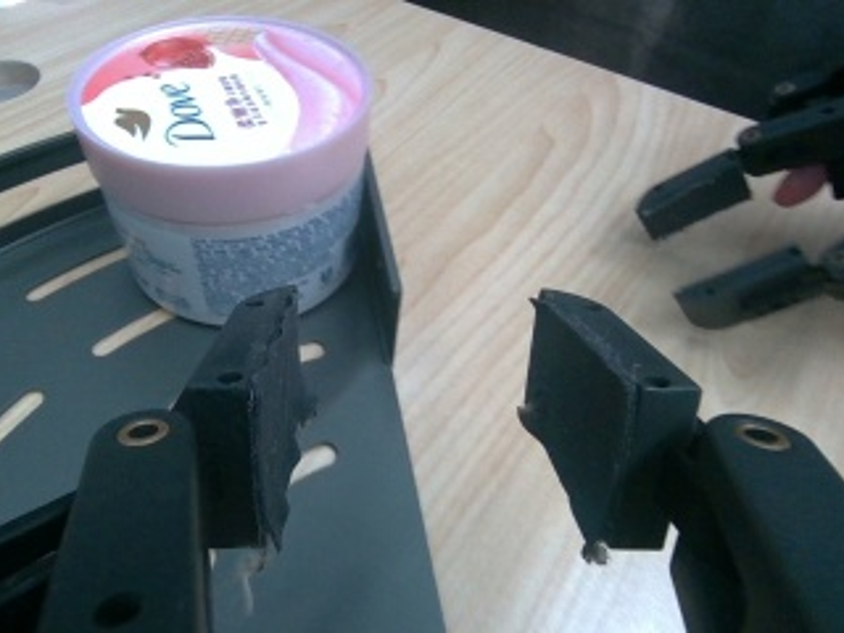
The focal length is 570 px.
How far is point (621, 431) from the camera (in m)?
0.08
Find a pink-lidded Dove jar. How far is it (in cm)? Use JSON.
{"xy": [217, 101], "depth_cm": 17.7}
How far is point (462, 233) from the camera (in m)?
0.25
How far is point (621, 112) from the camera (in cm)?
32.7
